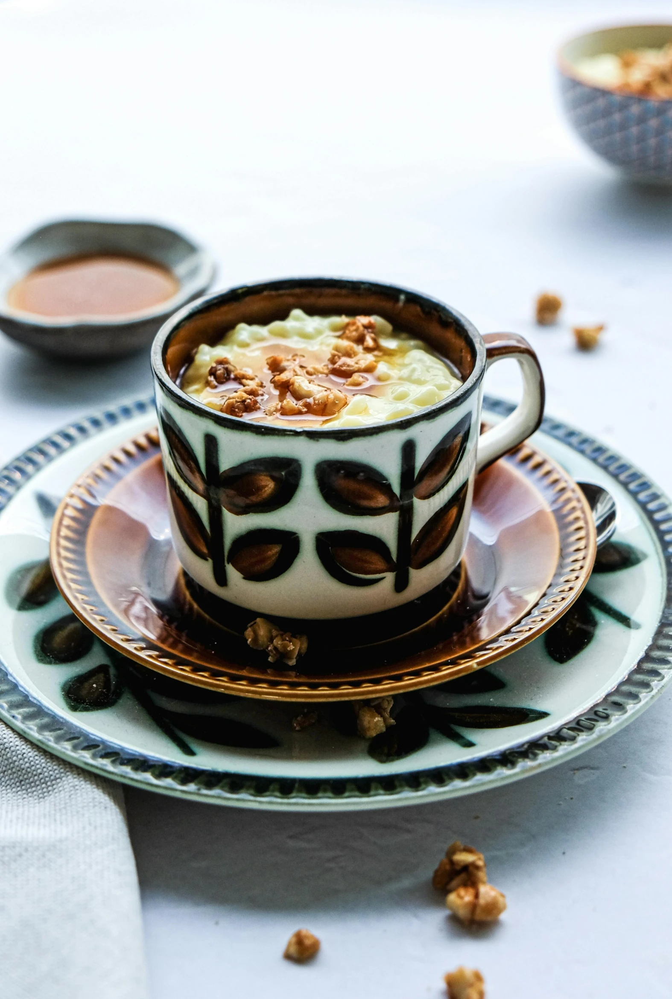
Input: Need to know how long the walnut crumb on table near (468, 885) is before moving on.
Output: 2 cm
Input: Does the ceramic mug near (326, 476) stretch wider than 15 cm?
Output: No
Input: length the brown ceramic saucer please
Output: 15 cm
